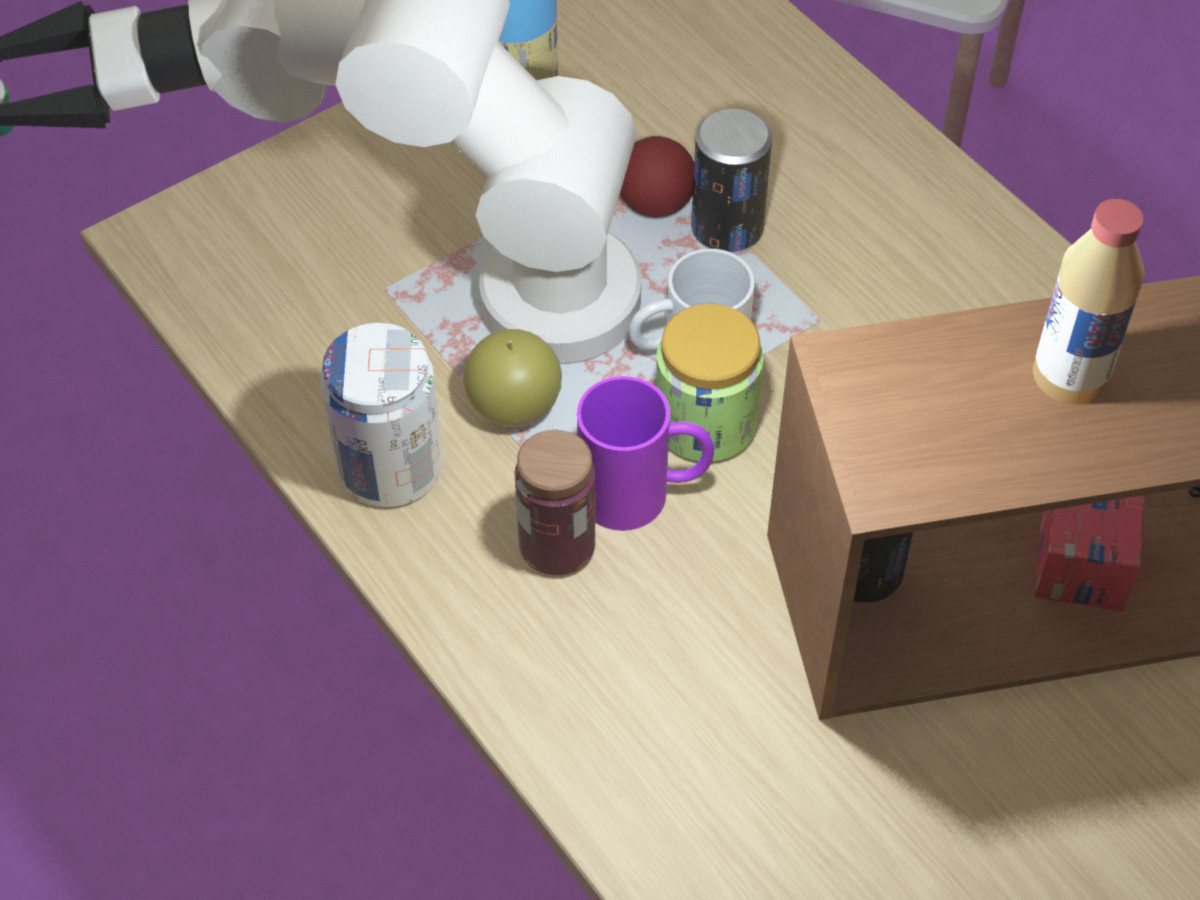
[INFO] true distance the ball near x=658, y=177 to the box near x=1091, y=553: 0.52 meters
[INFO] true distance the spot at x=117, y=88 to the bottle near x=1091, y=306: 0.84 meters
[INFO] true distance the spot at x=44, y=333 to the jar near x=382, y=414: 1.39 meters
